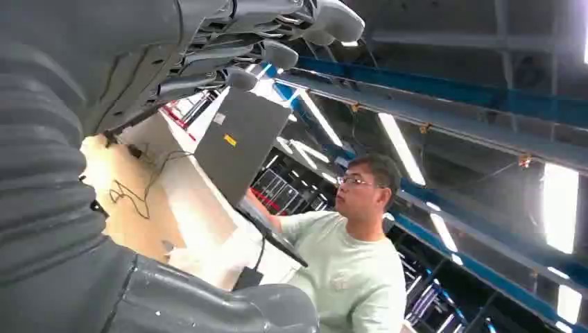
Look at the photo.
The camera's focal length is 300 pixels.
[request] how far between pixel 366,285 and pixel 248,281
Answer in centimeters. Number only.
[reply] 40.4
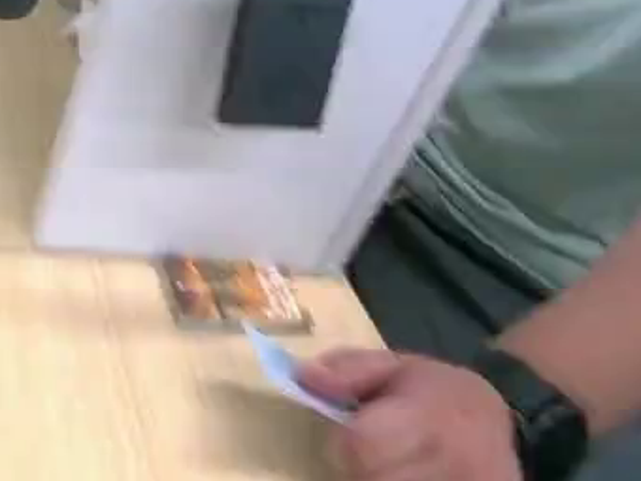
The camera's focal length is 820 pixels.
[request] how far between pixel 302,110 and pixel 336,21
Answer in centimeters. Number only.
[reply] 4.4
